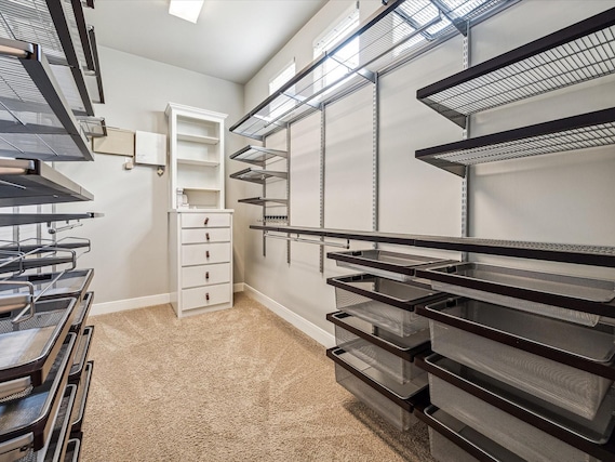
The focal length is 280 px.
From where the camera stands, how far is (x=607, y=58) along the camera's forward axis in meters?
0.89

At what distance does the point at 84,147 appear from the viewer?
131 centimetres

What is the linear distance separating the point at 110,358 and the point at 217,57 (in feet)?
9.69

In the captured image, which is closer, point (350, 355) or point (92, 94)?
point (350, 355)

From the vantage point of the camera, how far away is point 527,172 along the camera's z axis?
1145 millimetres

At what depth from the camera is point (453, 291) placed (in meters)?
0.97

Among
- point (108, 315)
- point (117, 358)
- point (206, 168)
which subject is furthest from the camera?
point (206, 168)

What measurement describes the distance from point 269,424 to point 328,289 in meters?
1.00

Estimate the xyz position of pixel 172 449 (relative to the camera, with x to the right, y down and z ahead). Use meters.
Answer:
(-0.60, 0.96, 1.23)

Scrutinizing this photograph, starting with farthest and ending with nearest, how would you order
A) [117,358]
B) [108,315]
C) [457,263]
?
1. [108,315]
2. [117,358]
3. [457,263]

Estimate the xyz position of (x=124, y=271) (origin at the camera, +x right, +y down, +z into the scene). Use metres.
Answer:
(-1.96, 0.43, 2.98)

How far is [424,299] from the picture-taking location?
45.7 inches

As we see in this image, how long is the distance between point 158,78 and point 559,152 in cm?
356

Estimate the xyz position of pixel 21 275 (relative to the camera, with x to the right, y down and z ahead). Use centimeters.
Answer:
(-116, 18, 112)

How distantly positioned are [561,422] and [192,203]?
11.0 ft

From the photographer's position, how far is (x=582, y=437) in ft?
2.42

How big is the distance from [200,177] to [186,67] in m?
1.25

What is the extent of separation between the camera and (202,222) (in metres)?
2.83

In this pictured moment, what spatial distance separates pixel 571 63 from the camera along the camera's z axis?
3.03ft

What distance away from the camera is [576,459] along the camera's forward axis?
79cm

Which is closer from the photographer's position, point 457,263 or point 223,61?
point 457,263

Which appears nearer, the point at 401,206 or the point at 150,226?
the point at 401,206

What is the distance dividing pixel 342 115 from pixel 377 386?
171 centimetres
